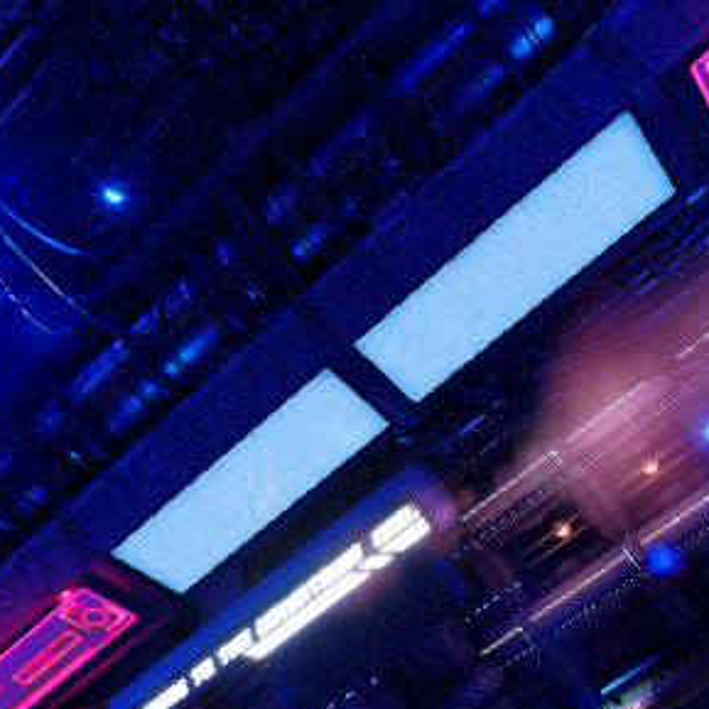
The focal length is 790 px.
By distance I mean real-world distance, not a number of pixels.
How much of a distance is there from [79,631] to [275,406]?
5.30m

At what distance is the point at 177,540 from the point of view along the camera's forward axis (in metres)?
12.3

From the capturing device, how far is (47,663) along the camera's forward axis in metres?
13.2

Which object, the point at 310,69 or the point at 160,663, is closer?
the point at 160,663

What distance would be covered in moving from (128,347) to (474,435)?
45.1 ft

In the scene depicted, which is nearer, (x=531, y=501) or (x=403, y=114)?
(x=403, y=114)

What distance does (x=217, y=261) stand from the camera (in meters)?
12.1

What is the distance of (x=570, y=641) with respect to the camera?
28292 millimetres

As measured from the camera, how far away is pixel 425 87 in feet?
36.0

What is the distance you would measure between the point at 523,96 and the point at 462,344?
3.20m

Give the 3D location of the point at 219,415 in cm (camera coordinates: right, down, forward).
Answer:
(-182, 95, 1157)

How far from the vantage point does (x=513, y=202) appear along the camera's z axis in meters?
10.1

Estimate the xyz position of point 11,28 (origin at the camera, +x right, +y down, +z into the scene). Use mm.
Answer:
(-7374, -6972, 20639)

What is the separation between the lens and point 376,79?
1202 centimetres

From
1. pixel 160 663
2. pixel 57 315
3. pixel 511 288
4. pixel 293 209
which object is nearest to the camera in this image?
pixel 160 663

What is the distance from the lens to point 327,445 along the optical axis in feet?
38.3

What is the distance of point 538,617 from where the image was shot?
28056 millimetres

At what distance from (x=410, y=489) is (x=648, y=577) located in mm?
21569

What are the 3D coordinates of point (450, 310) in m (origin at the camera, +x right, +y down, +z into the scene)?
(1.35, -0.54, 10.82)

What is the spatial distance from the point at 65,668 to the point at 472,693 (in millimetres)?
16301

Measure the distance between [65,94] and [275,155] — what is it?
41.7 feet

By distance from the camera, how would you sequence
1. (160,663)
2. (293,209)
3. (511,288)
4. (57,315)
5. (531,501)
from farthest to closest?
(531,501)
(57,315)
(293,209)
(511,288)
(160,663)
